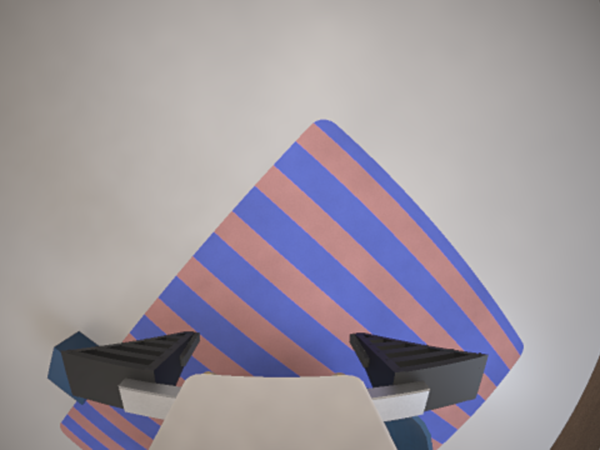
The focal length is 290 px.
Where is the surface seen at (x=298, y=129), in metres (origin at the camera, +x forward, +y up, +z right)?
(0.168, 0.057, -0.001)

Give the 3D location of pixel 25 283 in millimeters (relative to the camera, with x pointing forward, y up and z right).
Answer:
(148, -45, -207)

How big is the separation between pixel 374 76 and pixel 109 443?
0.353 m

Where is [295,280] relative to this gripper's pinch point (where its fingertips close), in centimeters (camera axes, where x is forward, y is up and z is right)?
(5.0, 1.8, 0.8)

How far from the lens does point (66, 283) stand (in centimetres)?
15.3

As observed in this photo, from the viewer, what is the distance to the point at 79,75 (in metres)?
0.148

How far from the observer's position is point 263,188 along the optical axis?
0.167 m

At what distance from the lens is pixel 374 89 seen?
0.568ft

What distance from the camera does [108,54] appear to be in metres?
0.150

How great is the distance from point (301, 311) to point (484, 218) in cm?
14.8

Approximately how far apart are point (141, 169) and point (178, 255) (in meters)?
0.058

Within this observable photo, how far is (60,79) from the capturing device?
0.145 m

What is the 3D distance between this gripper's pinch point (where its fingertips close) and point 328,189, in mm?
91

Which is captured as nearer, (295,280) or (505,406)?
(295,280)

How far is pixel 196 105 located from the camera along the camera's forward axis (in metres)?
0.160

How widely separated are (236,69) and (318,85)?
5.2 cm

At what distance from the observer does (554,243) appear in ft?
0.655

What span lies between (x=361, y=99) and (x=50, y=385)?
1.074 feet

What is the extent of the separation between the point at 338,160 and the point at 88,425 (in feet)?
0.945

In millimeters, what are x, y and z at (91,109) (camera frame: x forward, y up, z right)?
(151, 80, -140)

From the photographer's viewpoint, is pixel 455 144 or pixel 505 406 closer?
pixel 455 144

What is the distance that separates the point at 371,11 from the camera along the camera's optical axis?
171 millimetres

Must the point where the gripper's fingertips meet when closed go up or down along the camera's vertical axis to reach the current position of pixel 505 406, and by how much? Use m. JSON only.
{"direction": "down", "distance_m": 0.129}
